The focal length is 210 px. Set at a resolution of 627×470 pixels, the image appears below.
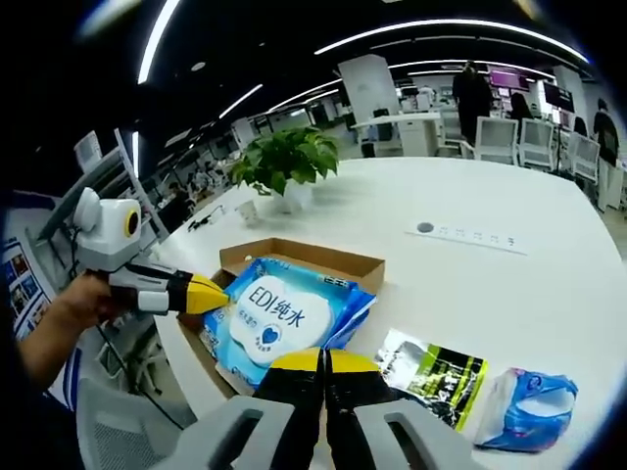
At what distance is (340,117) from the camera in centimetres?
494.7

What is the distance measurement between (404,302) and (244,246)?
0.356 meters

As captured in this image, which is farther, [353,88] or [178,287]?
[353,88]

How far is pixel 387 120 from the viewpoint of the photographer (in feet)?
8.811

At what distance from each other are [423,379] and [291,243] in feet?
1.248

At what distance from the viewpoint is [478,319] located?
0.236 metres

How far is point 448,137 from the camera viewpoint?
216.6 centimetres

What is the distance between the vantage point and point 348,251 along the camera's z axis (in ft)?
1.531

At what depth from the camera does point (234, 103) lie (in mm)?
4222

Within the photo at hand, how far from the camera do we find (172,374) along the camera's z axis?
116.3 centimetres

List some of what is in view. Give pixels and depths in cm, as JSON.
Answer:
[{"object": "green sachet", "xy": [436, 372], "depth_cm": 20.5}]

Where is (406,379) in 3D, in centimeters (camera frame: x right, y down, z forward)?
(10.7, 16.5, 21.5)

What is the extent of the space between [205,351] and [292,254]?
0.287 meters

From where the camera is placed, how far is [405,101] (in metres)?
3.901

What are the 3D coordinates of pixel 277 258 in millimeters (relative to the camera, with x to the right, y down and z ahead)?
(-108, 16, 486)

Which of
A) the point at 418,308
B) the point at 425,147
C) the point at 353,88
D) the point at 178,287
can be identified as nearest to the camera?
the point at 178,287

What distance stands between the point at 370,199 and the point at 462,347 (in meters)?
0.512

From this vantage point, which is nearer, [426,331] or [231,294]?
[231,294]
